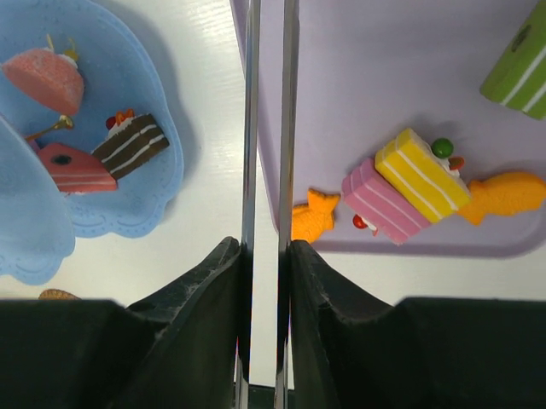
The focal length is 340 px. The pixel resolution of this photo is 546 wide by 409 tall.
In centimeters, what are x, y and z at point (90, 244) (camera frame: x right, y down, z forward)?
(-22.6, 5.3, 41.7)

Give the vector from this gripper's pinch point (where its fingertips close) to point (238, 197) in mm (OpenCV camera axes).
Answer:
(-28, -23, 172)

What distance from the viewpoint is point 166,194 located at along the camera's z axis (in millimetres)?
322

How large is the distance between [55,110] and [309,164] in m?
0.225

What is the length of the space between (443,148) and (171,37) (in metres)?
0.216

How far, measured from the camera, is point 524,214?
0.256 m

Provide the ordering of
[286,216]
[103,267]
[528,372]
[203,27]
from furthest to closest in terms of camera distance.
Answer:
[103,267] → [203,27] → [286,216] → [528,372]

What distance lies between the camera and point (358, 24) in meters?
0.218

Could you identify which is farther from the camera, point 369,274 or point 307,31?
point 369,274

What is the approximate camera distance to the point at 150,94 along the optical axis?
0.277 m

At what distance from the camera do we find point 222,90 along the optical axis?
26.8cm

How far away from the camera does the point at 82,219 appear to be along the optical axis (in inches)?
14.77

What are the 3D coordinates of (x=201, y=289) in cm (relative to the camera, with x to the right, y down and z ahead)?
(-1.7, 2.2, 8.3)

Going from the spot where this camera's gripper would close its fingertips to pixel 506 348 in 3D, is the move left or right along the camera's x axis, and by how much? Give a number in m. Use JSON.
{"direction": "right", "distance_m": 0.025}

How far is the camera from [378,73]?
230 mm

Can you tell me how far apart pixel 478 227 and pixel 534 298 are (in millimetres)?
98

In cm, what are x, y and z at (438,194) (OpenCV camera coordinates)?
(11.9, -0.5, 23.6)

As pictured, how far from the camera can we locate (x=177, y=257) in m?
0.390

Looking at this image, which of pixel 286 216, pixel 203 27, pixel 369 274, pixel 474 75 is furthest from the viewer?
pixel 369 274

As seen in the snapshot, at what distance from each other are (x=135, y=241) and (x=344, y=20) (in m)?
0.319

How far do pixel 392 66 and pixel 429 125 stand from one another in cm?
5.1

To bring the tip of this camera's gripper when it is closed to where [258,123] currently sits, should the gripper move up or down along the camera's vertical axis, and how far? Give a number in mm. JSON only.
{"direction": "up", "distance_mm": 81}

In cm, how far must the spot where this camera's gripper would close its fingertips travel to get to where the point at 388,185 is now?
13.2

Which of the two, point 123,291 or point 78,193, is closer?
point 78,193

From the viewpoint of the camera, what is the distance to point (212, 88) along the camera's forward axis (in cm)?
26.9

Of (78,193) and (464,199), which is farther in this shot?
(78,193)

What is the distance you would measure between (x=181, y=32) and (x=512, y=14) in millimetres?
218
